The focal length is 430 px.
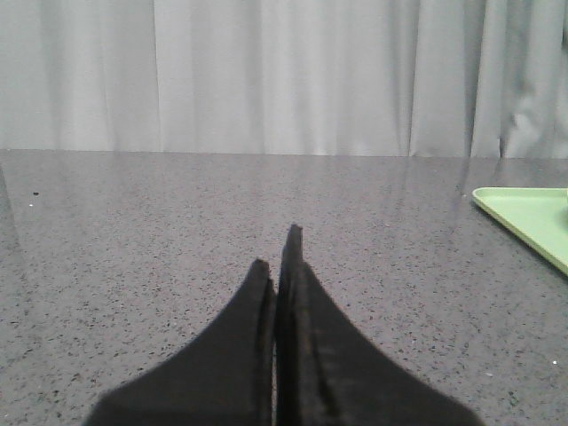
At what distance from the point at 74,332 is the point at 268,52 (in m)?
0.553

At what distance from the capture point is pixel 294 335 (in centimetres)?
8.8

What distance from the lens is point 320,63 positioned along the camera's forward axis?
0.722 meters

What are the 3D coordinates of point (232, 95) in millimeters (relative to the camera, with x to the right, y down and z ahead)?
(-87, -165, 735)

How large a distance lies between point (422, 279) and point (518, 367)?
10.5 centimetres

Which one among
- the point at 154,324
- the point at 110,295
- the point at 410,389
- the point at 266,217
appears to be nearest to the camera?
the point at 410,389

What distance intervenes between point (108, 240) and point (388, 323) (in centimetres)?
26.4

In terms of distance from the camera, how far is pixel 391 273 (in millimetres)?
355

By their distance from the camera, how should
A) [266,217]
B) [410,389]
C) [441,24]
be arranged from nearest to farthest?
[410,389], [266,217], [441,24]

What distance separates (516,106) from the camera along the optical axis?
2.482 feet

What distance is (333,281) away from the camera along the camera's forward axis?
34.1cm

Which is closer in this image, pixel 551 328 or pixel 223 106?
pixel 551 328

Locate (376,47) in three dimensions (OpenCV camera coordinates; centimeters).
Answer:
(15.1, -23.9, 71.6)

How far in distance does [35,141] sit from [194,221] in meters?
0.470

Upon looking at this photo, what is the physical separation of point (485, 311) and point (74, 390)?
0.857 ft

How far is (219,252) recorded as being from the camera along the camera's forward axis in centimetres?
38.8

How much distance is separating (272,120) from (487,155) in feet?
1.267

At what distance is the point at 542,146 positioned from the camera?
76.9 centimetres

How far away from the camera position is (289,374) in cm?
8.6

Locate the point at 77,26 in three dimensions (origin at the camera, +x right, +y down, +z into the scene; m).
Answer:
(-0.332, -0.268, 0.704)

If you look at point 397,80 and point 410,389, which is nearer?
point 410,389

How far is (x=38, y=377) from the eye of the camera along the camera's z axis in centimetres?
23.8

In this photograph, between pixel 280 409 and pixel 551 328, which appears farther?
pixel 551 328
